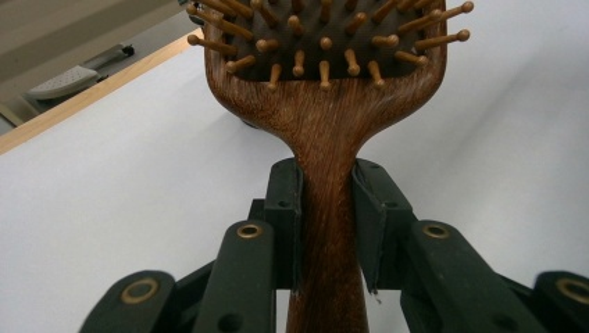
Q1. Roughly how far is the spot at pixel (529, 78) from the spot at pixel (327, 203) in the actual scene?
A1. The real-world distance between the spot at pixel (529, 78) and the spot at pixel (327, 203) is approximately 25.2 centimetres.

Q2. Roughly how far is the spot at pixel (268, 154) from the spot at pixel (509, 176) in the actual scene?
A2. The real-world distance between the spot at pixel (268, 154) and the spot at pixel (509, 176) is approximately 16.4 centimetres.

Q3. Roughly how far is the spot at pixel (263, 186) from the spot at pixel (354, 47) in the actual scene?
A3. The real-world distance between the spot at pixel (263, 186) and the spot at pixel (354, 47) is approximately 14.8 centimetres.

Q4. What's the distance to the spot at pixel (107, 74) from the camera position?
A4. The image puts the spot at pixel (107, 74) at a depth of 170.5 centimetres.

